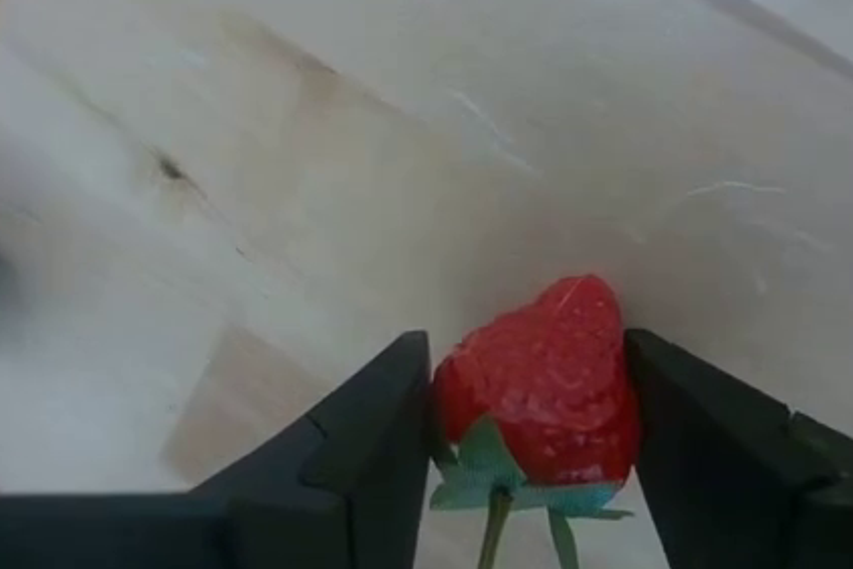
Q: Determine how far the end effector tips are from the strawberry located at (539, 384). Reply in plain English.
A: The Euclidean distance from the gripper fingertips to the strawberry located at (539, 384) is 0.8 inches.
